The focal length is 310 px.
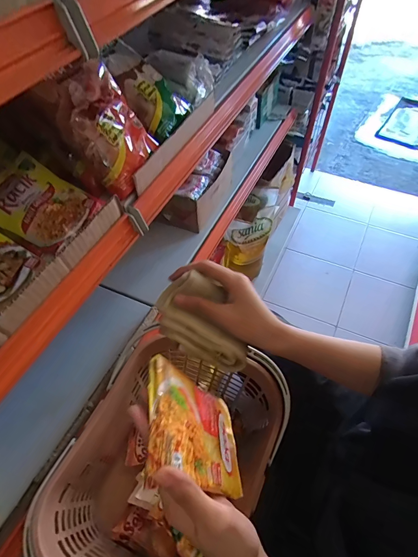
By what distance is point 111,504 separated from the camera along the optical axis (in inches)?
22.50

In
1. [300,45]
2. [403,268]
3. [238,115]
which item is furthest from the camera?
[403,268]

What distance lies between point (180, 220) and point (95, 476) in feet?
1.888

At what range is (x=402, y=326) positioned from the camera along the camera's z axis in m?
1.296

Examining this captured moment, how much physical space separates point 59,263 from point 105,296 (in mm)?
316

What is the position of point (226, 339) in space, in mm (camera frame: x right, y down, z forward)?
(19, 68, 318)

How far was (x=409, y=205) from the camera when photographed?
5.221 feet

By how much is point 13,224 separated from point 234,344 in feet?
0.948

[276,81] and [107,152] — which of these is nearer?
[107,152]

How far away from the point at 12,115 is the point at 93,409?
0.420 m

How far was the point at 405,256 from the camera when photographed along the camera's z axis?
4.250 ft

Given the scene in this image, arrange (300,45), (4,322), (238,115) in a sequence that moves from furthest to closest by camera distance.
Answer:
(300,45), (238,115), (4,322)

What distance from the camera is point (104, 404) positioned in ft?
1.673

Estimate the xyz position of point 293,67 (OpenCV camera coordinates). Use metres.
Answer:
(0.293, -0.701, 1.132)

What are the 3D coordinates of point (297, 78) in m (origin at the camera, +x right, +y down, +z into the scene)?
(0.308, -0.669, 1.135)

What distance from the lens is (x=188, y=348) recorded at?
0.312 metres

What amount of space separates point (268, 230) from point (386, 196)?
3.251ft

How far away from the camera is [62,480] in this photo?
44.3 cm

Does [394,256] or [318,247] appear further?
[318,247]

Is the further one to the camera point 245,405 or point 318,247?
point 318,247

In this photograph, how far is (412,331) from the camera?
99.1cm

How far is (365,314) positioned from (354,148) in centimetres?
133.3

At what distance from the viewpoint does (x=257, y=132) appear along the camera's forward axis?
102.4cm
